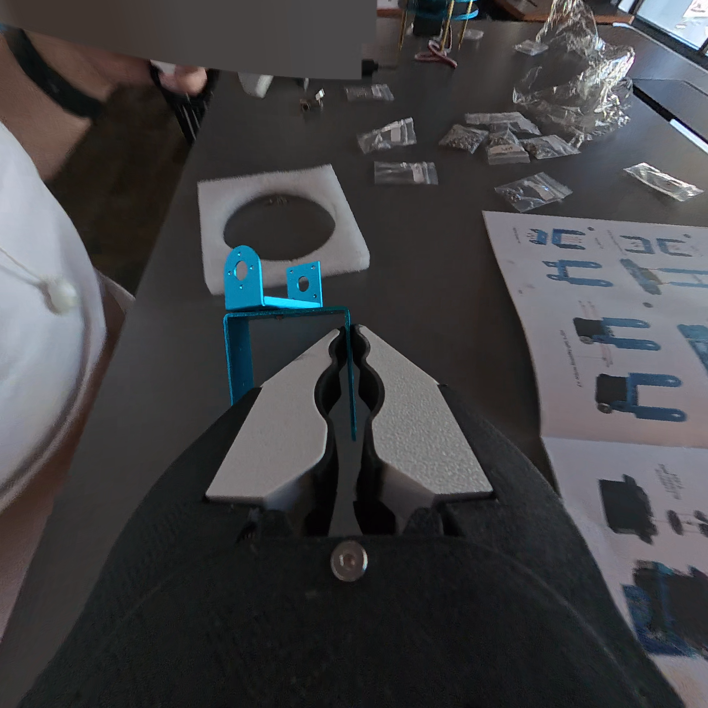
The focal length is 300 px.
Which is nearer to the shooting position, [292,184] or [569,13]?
[292,184]

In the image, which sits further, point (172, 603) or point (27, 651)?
point (27, 651)

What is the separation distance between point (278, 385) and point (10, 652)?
15.3cm

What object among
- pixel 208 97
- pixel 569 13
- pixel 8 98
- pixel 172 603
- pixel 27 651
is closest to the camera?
pixel 172 603

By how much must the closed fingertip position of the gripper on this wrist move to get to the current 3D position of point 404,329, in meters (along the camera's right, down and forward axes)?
(0.036, -0.004, 0.048)

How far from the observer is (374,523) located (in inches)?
5.59

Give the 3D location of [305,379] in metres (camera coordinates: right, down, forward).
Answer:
(-0.016, 0.008, 0.098)

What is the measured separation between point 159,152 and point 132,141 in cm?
30.3

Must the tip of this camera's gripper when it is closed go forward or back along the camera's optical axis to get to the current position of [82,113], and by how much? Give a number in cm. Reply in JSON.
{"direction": "forward", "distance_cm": 9.8}

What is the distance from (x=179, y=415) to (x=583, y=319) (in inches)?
10.23

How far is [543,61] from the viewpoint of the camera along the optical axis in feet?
1.557

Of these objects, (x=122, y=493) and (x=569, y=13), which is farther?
(x=569, y=13)

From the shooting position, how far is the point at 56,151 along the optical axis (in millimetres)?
272

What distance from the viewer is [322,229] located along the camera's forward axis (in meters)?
0.250

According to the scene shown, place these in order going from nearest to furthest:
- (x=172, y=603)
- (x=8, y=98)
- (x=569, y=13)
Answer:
(x=172, y=603) → (x=8, y=98) → (x=569, y=13)

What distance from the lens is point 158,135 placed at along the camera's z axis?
2434 mm

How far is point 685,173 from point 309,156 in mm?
403

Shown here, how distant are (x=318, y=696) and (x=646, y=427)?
213 millimetres

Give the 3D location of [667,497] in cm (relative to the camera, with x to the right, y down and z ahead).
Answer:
(15.9, 7.3, 15.1)

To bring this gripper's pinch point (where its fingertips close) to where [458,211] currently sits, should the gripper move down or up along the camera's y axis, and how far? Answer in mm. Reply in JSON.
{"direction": "up", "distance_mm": 117}

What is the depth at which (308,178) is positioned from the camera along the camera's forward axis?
26.1 centimetres

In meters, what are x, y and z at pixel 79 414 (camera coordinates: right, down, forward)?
(-0.157, 0.035, 0.170)

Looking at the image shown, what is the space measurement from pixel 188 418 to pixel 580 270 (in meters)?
0.294

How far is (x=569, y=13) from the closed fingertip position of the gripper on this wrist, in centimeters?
71.6

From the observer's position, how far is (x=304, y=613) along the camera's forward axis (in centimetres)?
4.4

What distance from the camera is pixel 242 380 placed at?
0.147 meters

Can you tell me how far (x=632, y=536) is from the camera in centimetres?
14.2
